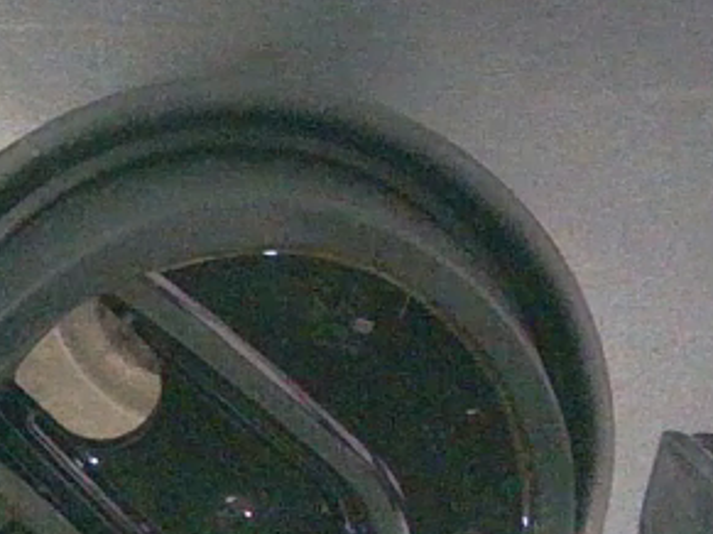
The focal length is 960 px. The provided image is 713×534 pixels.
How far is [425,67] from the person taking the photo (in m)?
0.20

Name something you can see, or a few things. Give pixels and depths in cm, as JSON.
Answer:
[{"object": "lidded cup", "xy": [229, 469], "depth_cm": 10.5}]

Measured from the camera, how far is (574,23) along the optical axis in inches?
7.98

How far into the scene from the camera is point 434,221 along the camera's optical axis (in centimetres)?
10.4

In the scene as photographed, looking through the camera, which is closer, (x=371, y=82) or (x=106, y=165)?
(x=106, y=165)

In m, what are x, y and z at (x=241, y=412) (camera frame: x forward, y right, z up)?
(0.102, -0.012, -0.015)

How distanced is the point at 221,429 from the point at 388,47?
11.4 centimetres

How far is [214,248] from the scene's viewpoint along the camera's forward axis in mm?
91

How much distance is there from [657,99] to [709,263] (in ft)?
0.13

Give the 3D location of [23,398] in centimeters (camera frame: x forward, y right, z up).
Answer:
(9.8, -3.4, -1.4)

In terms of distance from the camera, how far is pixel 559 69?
8.06 inches

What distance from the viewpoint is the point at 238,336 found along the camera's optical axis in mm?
98

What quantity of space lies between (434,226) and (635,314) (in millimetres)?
130

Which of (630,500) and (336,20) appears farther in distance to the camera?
(630,500)

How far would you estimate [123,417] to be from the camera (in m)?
0.10

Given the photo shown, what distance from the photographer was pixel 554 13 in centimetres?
20.1

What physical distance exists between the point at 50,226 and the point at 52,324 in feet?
0.04
